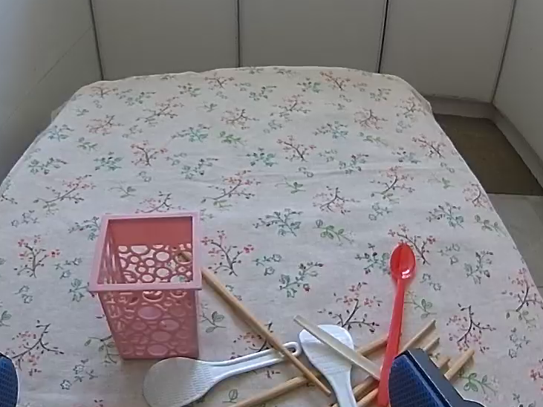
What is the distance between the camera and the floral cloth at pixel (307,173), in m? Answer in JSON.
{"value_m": 0.57}
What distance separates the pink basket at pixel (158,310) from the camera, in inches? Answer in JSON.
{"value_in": 13}
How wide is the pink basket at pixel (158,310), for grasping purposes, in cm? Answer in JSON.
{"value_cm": 8}
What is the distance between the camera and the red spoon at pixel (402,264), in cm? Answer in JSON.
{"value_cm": 43}
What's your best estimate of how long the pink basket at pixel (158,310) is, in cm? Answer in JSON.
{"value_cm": 12}
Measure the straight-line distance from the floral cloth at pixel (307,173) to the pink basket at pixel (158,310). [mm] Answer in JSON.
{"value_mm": 314}
